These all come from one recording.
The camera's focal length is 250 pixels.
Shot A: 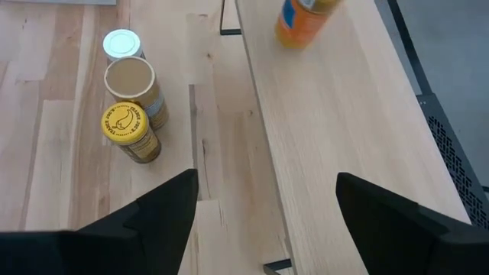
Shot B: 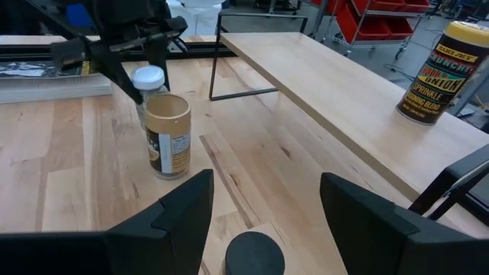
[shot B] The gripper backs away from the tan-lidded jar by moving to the right.
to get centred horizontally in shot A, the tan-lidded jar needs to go right.
